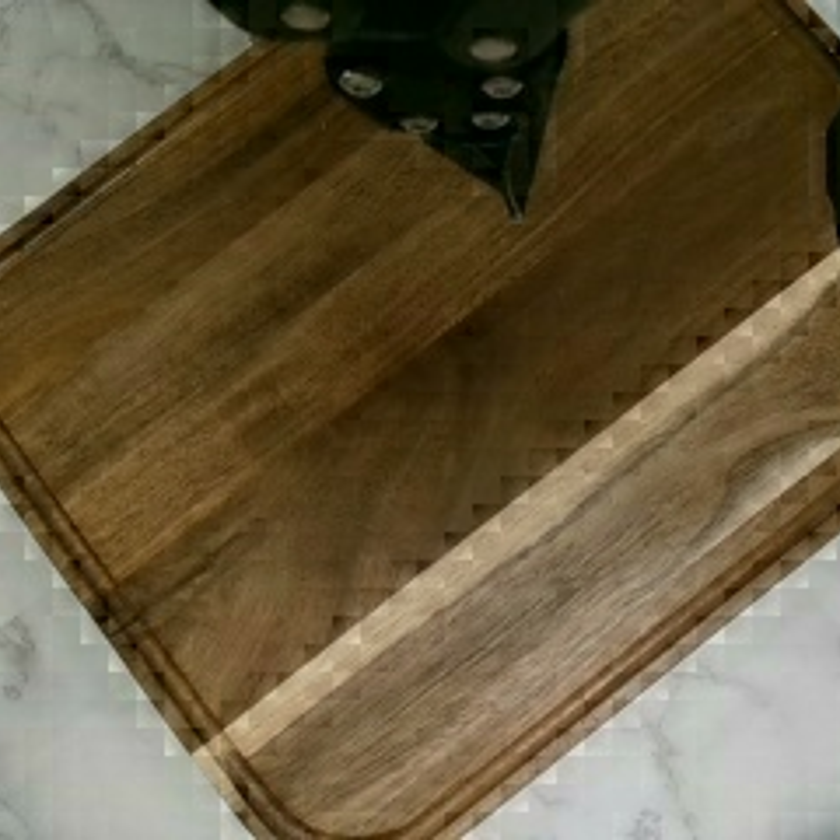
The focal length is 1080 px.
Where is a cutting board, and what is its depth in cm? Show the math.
Position in the image: (414, 446)
Endpoints: (253, 51), (709, 632)
Size in pixels = √((709 - 253)² + (632 - 51)²) = 739 px
True size ≈ 31.4 cm
Distance = focal length · true size / size in pixels = 1080 · 31.4 / 739 = 45.9 cm
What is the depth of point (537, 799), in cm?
43.4
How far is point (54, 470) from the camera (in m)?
0.448
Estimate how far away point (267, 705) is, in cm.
42.9
